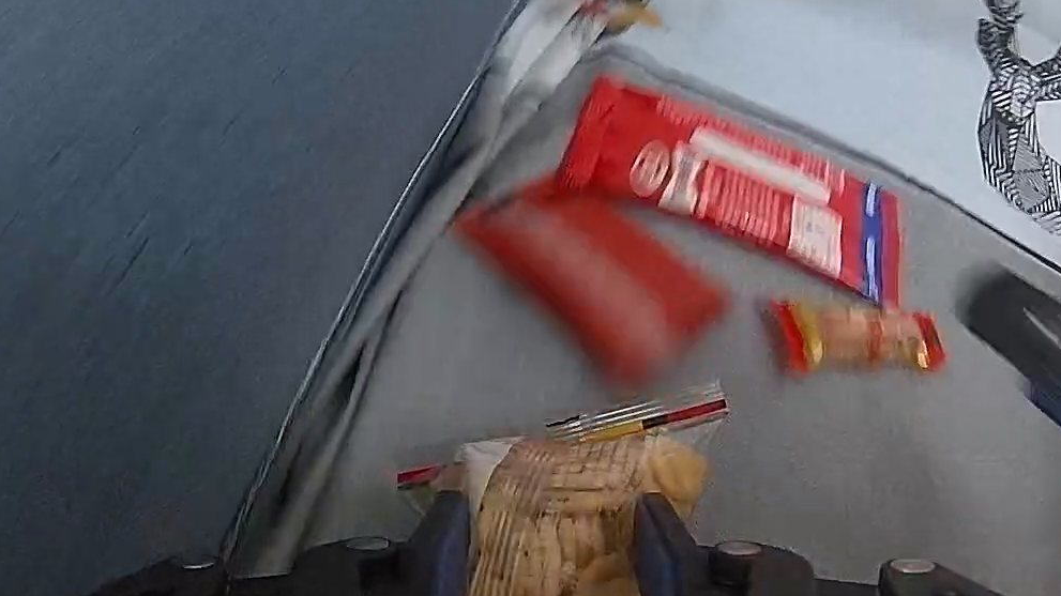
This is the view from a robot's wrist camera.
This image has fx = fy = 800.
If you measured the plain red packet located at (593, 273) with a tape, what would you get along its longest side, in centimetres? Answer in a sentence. Taking its longest dimension, the plain red packet located at (593, 273) measures about 7.9 centimetres.
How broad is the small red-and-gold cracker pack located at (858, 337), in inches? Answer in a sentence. The real-world width of the small red-and-gold cracker pack located at (858, 337) is close to 0.9 inches.
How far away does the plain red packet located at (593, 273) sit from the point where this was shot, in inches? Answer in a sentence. The z-distance from the camera to the plain red packet located at (593, 273) is 10.1 inches.
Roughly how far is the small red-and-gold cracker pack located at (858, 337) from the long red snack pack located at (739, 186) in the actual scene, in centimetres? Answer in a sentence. The real-world distance between the small red-and-gold cracker pack located at (858, 337) and the long red snack pack located at (739, 186) is approximately 7.1 centimetres.
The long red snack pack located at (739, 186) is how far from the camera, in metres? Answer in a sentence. Measured from the camera, the long red snack pack located at (739, 186) is 0.291 metres away.
